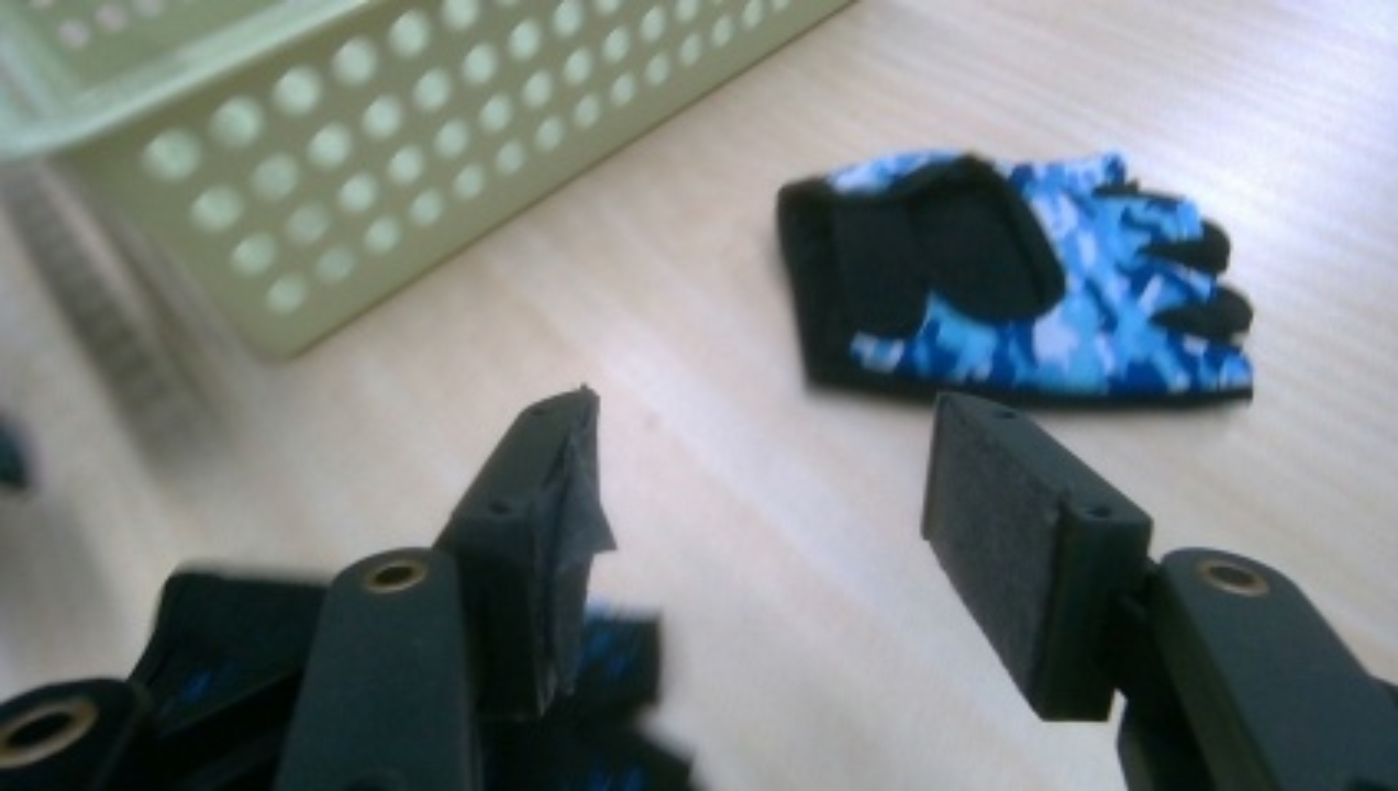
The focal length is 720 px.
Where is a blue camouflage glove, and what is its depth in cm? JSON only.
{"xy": [1003, 281], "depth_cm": 19.2}
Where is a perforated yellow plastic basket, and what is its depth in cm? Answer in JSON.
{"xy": [311, 140], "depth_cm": 17.1}
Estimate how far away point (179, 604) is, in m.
0.157
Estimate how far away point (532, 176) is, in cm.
22.8
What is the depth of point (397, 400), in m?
0.200
